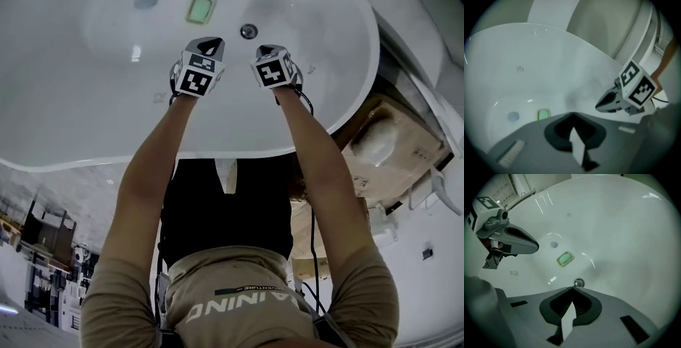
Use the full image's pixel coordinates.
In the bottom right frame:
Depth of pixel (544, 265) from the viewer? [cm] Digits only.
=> 44.5
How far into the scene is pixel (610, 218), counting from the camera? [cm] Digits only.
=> 13.8
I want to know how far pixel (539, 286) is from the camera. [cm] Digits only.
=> 37.9
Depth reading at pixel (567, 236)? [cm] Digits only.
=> 43.8
